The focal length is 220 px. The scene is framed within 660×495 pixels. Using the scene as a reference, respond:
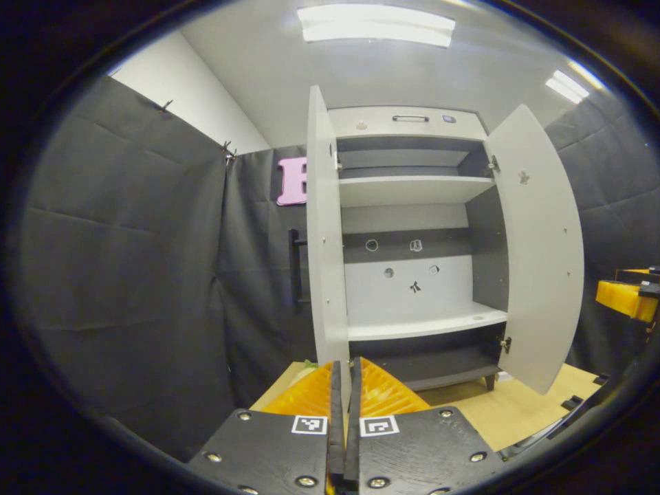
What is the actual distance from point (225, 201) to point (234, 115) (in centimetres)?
65.4

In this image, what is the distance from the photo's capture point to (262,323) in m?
0.54

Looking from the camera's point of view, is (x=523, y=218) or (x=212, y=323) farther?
(x=212, y=323)

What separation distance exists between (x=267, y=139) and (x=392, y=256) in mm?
1219

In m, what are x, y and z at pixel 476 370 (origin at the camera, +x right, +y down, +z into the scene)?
(0.267, 0.259, 0.278)

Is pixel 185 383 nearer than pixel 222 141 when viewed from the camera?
Yes

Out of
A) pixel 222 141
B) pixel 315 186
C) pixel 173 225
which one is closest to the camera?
pixel 315 186

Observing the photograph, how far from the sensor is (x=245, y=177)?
0.59 meters

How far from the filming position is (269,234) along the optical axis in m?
0.56

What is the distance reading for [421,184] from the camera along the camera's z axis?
1.022ft

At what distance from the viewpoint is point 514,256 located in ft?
0.81

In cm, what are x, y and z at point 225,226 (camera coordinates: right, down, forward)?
(-29.4, -6.7, 56.4)

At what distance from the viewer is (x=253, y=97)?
809 millimetres

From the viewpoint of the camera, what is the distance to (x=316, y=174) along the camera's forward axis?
7.30 inches

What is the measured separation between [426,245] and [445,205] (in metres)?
0.11

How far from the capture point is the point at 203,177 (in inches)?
19.89

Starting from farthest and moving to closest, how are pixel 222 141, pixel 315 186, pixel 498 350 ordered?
pixel 222 141
pixel 498 350
pixel 315 186

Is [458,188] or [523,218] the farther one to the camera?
[458,188]

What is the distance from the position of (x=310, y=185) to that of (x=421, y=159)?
0.31 metres

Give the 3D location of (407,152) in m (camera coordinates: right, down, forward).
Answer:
(0.142, -0.204, 0.361)

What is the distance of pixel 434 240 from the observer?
0.43m

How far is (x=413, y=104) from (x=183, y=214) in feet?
1.81

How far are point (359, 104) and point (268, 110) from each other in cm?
91.6
